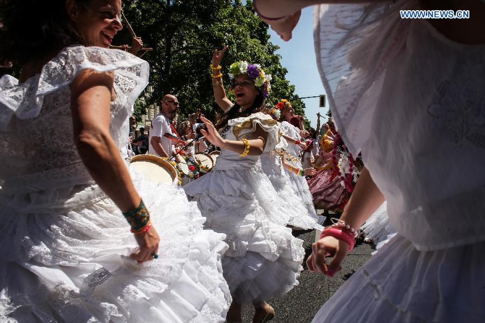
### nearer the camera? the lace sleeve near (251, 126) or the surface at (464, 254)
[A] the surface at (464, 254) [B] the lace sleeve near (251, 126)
A

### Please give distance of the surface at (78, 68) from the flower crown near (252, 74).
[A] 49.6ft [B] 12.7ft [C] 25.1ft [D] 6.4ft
D

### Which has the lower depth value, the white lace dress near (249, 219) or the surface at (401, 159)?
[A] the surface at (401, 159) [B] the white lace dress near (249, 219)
A

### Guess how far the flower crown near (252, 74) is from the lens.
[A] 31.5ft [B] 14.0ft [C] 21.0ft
B

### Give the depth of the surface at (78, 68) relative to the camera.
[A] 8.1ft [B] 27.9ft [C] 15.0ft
A

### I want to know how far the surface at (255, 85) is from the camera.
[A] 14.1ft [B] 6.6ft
A

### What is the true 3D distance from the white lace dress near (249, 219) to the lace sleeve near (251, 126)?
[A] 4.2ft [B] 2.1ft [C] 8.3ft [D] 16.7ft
B

